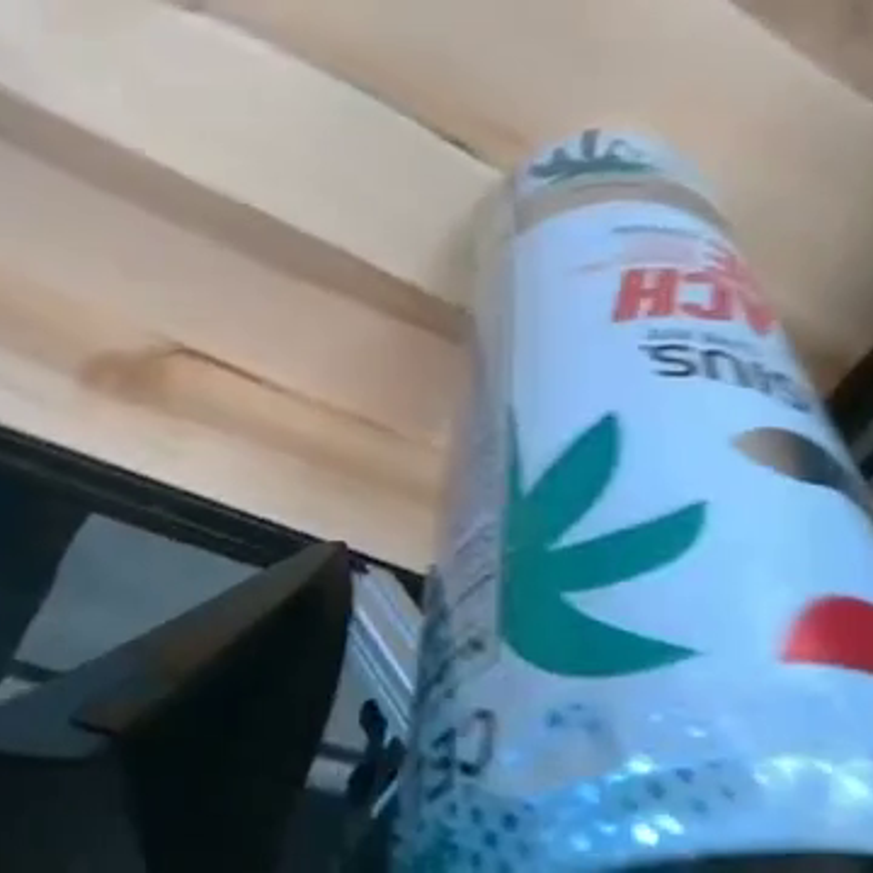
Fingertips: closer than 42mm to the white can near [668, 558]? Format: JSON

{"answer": true}

